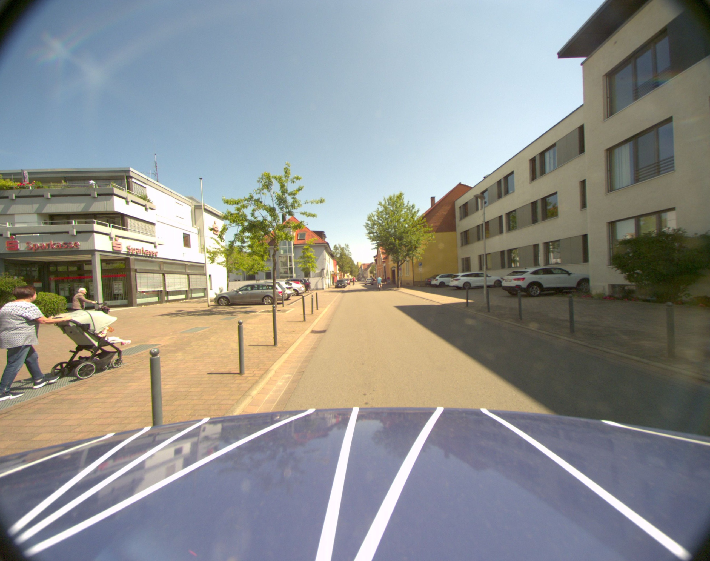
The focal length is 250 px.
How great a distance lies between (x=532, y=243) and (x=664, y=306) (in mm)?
12275

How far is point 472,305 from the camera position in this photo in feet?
40.8

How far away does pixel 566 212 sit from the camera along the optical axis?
16.2 m

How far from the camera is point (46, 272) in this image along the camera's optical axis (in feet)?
52.0

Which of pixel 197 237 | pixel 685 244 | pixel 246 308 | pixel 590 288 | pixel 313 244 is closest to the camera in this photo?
pixel 685 244

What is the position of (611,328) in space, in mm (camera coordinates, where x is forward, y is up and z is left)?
(6561, -1193, -6724)

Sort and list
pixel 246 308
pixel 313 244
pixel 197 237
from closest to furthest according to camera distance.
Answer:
pixel 246 308, pixel 197 237, pixel 313 244

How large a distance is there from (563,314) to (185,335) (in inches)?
505

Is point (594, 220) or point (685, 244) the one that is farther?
point (594, 220)

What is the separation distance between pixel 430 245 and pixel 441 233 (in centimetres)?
215

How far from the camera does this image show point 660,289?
8.37 meters

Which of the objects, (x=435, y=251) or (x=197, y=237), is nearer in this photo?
(x=197, y=237)

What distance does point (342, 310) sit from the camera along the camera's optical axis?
13.5 meters

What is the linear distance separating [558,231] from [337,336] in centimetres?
1783

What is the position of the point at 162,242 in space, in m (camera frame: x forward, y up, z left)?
(19.09, 3.13, 14.83)

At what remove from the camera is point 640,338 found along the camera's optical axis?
564cm

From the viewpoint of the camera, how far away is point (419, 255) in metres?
28.3

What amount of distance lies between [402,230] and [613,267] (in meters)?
21.1

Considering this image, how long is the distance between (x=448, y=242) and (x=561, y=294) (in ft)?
64.0

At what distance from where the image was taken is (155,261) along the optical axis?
18426 millimetres

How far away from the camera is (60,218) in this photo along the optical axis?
16.7m

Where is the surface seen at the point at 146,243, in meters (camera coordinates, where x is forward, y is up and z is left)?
(17.74, 2.83, 14.93)

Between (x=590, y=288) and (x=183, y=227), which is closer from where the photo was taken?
(x=590, y=288)
